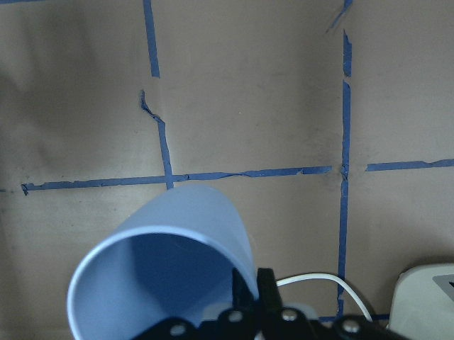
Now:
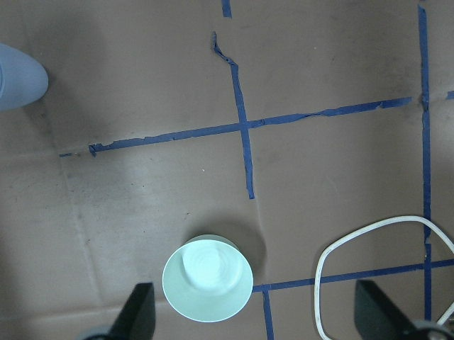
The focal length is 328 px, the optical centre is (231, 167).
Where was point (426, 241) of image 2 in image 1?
[339, 298]
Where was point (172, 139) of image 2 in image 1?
[100, 185]
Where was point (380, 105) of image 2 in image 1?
[301, 171]
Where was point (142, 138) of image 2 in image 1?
[72, 182]
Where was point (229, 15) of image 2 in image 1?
[157, 76]
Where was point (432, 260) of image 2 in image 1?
[344, 313]
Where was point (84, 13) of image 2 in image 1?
[16, 62]
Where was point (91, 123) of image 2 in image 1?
[23, 164]
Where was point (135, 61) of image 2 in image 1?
[65, 110]
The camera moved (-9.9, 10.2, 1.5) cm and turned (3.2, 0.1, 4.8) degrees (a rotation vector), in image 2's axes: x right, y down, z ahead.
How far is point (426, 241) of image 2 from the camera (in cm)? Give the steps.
Match in image 1: (339, 298)
Lens distortion: small
Corrected for the turn = (339, 298) rotated by (-3.2, -0.1, -4.8) degrees = (353, 310)
Disparity in x = 353 − 426 = -73 px
Pixels from centre = 353 − 231 = 122 px
Depth = (focal length × move right − pixels from centre × move ahead) / disparity = (328 × (-9.9) − 122 × 1.5) / (-73) = (-3247.2 − 183) / (-73) = -3430.2 / (-73) = 47.0 cm
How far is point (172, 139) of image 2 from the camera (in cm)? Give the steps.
Match in image 1: (100, 185)
Lens distortion: small
Corrected for the turn = (100, 185) rotated by (-3.2, -0.1, -4.8) degrees = (101, 214)
Disparity in y = 214 − 139 = 75 px
Pixels from centre = 214 − 167 = 47 px
Depth = (focal length × move down − pixels from centre × move ahead) / disparity = (328 × 10.2 − 47 × 1.5) / 75 = (3345.6 − 70.5) / 75 = 3275.1 / 75 = 43.7 cm
